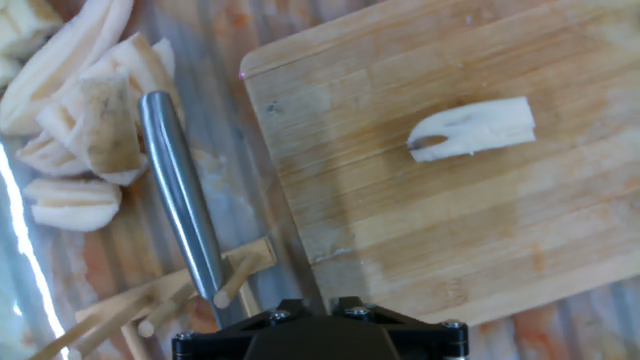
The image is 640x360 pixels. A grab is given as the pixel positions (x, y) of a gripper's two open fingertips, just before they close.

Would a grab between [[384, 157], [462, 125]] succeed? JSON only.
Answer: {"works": false, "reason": "finger_hits_object"}

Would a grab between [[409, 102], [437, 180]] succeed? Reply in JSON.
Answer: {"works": true}

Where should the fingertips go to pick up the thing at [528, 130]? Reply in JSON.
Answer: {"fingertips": [[454, 92], [469, 169]]}

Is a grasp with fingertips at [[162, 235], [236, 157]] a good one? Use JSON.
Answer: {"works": true}

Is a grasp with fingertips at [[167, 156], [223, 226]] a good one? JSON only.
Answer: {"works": false, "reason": "too_narrow"}

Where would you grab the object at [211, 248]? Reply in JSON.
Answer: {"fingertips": [[147, 222], [252, 184]]}

